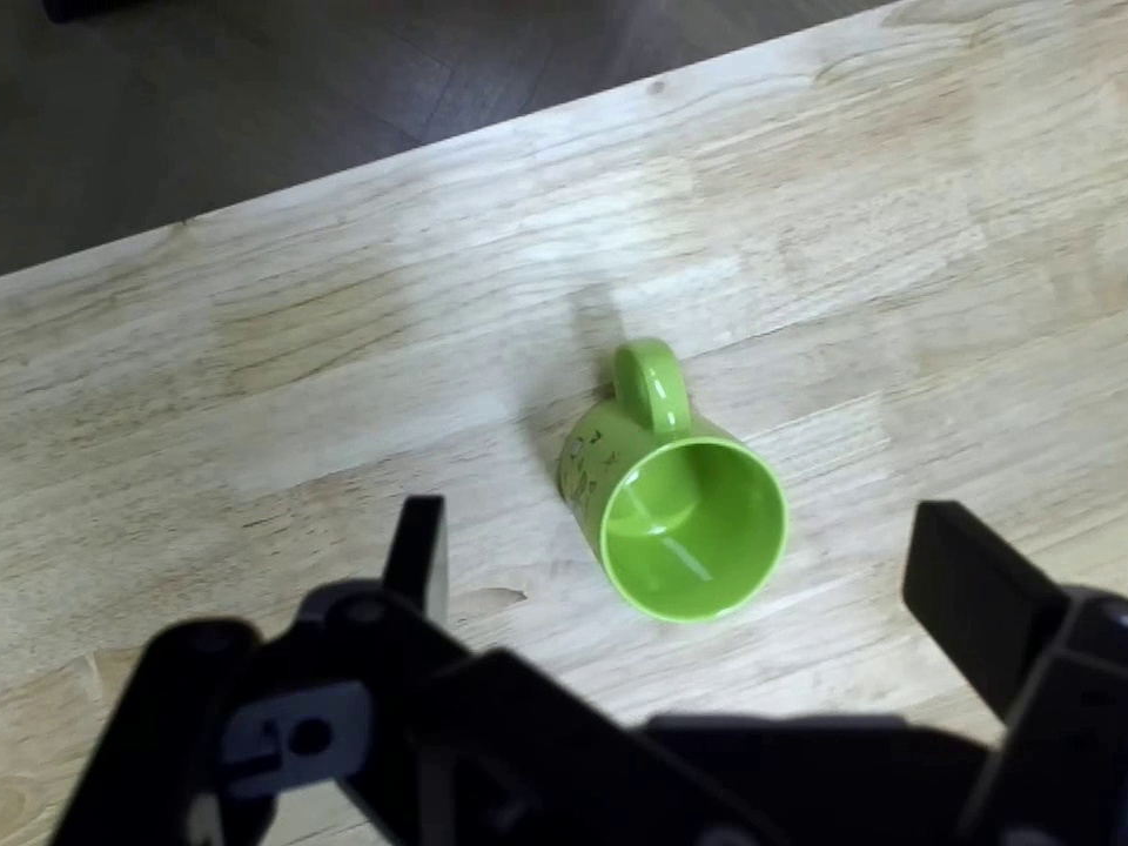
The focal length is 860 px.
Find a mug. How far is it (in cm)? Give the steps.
Location: (692, 530)
Endpoints: (592, 408), (749, 597)
Span in the image = √((749 - 592)² + (597 - 408)²) = 246 px
True span ≈ 11.9 cm
Distance from the camera = focal length × true span / span in the image = 860 × 11.9 / 246 = 41.6 cm
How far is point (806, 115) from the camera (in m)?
0.43
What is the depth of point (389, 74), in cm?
104.1
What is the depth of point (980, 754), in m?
0.09
